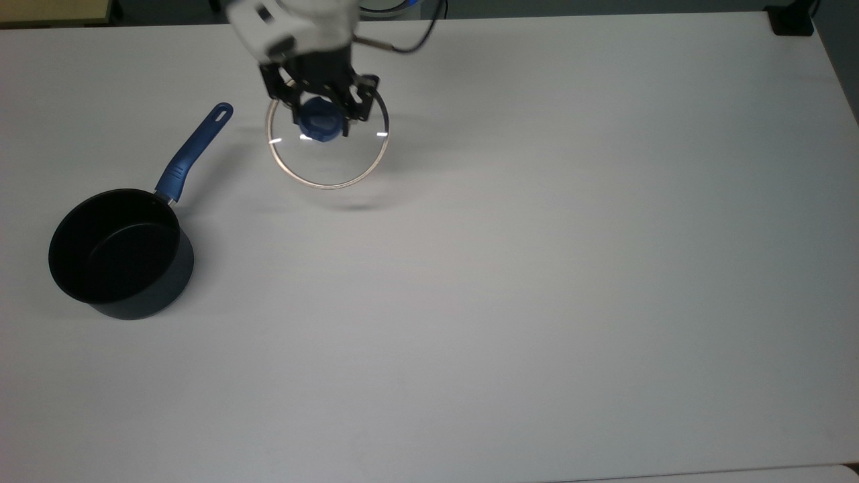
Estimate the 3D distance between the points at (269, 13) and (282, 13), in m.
0.01
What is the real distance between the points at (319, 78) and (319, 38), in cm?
6.4
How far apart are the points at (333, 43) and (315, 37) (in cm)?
2.3
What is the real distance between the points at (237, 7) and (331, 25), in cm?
9.5
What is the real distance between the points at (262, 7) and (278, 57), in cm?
11.4
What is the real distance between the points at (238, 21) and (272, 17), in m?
0.04
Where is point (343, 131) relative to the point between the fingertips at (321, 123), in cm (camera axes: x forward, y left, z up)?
-1.2, -3.2, -1.3
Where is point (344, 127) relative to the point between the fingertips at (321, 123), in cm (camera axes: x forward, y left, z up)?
-2.1, -3.4, -0.8
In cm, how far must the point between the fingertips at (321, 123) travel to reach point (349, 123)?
4.8
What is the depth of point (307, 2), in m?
0.57
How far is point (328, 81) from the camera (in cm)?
70.1
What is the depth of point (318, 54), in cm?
63.5
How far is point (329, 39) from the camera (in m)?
0.61
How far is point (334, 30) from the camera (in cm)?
60.4
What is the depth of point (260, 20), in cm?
58.8
